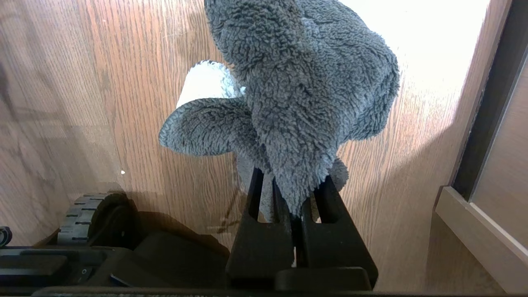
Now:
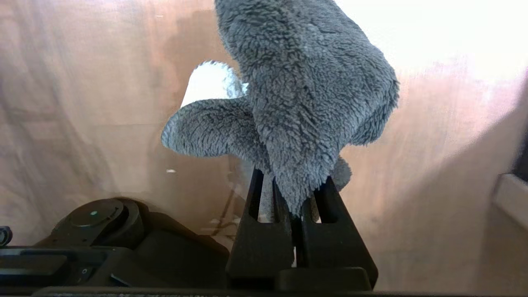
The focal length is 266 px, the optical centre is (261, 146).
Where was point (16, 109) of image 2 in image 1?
out of view
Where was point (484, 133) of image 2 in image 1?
[425, 146]
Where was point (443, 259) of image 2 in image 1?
[392, 266]
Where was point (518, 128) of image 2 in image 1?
[457, 142]
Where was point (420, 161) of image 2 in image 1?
[365, 171]
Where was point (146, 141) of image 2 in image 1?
[94, 144]
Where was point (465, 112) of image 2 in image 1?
[406, 125]
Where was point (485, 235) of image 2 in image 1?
[432, 244]
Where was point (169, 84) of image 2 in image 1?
[115, 89]
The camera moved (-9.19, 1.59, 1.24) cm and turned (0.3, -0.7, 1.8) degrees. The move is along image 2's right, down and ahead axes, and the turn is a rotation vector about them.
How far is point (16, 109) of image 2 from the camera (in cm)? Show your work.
Same point in image 1: out of view, so can't triangulate
Depth by eye ≈ 45.4 cm
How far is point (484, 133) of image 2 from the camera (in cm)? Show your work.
Same point in image 1: (425, 146)
Lens distortion: too large to triangulate
Depth by eye ≈ 46.5 cm
